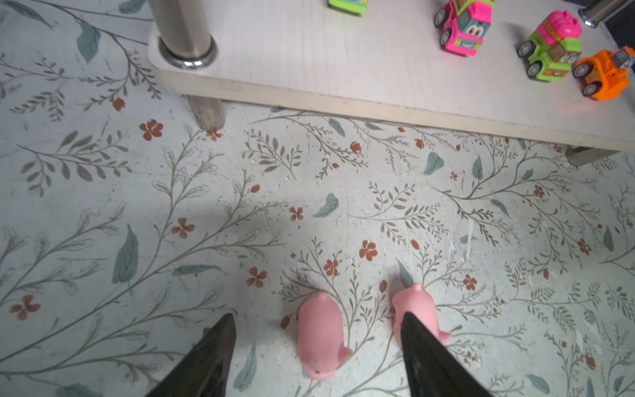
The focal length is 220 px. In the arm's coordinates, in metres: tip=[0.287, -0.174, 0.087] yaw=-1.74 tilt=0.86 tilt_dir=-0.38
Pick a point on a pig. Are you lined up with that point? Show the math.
Pig: pixel (322, 352)
Where the gripper would land if lowered vertically: (290, 312)
Error right in the image ≈ 0.017 m
Error up in the image ≈ -0.019 m
Image right, in the arm's axes = (cos(yaw), sin(yaw)) = (cos(-1.74), sin(-1.74)) = (-0.168, -0.986)
Image up, in the arm's axes = (-sin(yaw), cos(yaw)) = (0.986, -0.168)
Move = error right × image right + error up × image up = 0.017 × (-0.168, -0.986) + (-0.019) × (0.986, -0.168) = (-0.022, -0.014) m
Target = tip + move = (0.287, -0.174) + (-0.022, -0.014) = (0.265, -0.188) m
Length of the move = √((-0.022)² + (-0.014)²) = 0.026 m
Lined up (within 0.02 m)? 0.026 ≥ 0.02, so no
